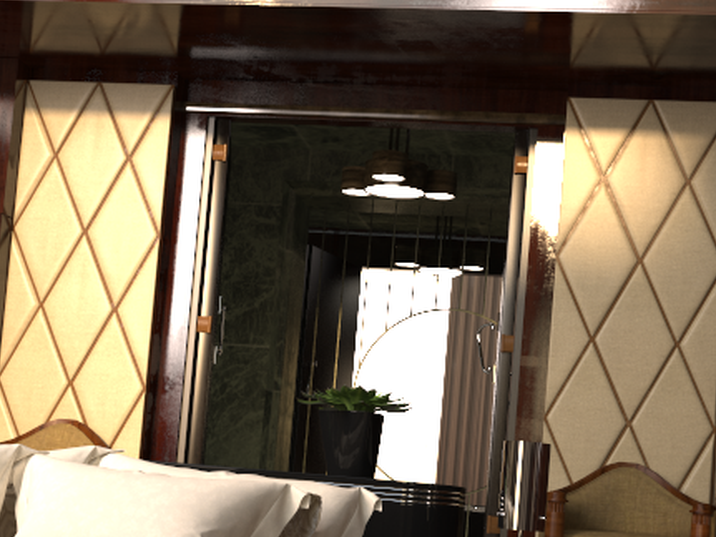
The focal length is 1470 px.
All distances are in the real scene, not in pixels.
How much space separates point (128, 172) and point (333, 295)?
199 cm

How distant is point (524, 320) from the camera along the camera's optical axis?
5497 mm

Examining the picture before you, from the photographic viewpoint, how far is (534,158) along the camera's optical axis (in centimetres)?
562

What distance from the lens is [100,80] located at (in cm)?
581

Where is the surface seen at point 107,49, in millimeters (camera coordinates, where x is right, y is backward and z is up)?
(-934, -5539, 812)

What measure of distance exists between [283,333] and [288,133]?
988mm

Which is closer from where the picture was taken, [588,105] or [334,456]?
[334,456]

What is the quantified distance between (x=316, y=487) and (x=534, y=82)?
2961 mm

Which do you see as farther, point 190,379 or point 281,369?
point 281,369

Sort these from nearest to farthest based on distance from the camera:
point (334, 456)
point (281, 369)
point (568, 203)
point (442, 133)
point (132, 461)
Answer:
point (132, 461) < point (334, 456) < point (568, 203) < point (442, 133) < point (281, 369)

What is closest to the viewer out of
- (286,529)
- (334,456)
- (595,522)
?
(286,529)

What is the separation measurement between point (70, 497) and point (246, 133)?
4678mm

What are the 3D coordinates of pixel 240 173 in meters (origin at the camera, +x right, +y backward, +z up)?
(-0.58, -7.30, 0.46)

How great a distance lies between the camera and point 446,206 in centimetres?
739

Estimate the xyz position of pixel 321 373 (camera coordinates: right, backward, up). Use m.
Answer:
(-0.18, -7.40, -0.53)

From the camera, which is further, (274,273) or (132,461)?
(274,273)

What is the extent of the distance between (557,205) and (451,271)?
1874 millimetres

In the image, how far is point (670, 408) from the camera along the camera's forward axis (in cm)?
523

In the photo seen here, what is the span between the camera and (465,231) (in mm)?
7419

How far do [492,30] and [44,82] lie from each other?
1.86 meters

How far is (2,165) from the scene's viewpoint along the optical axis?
224 inches

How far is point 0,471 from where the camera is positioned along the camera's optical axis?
2639mm

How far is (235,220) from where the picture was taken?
7.27 meters
